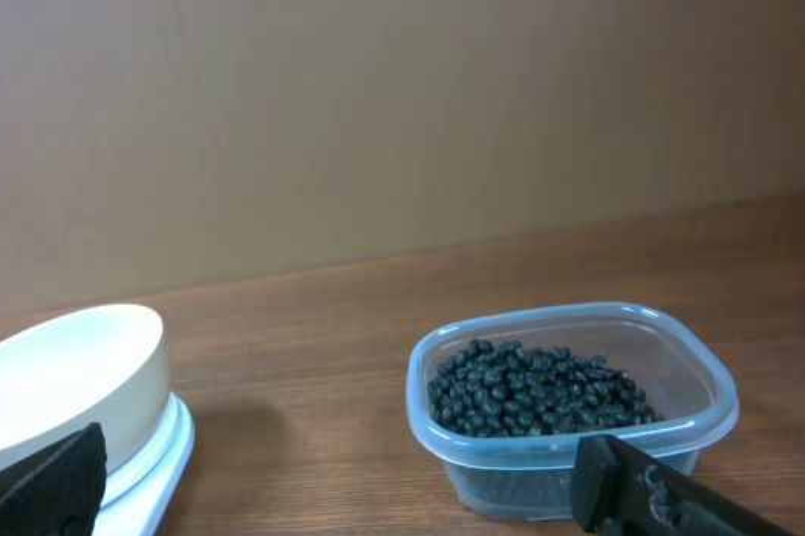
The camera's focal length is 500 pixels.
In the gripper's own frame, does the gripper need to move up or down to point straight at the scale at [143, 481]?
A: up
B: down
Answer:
B: down
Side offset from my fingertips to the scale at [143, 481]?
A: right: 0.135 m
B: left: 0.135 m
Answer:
B: left: 0.135 m
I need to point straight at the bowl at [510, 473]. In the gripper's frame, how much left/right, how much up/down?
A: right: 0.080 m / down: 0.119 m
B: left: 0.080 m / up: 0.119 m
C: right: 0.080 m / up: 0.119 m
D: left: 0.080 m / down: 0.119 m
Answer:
A: right: 0.080 m / down: 0.119 m
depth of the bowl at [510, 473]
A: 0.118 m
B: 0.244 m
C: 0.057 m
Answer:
B: 0.244 m
